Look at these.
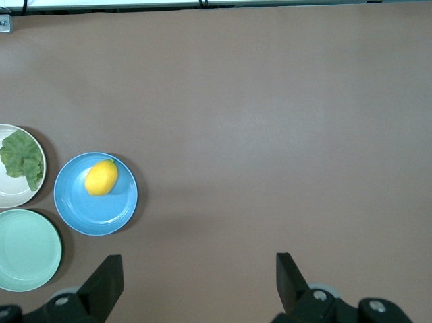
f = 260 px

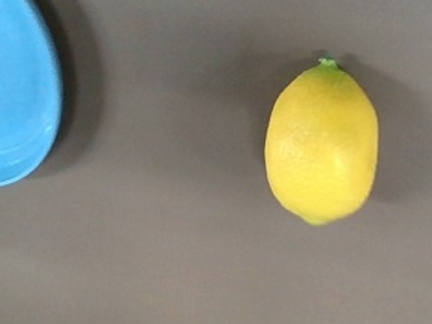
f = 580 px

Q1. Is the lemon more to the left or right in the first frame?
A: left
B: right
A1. A

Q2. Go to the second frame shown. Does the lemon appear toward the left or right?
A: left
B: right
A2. B

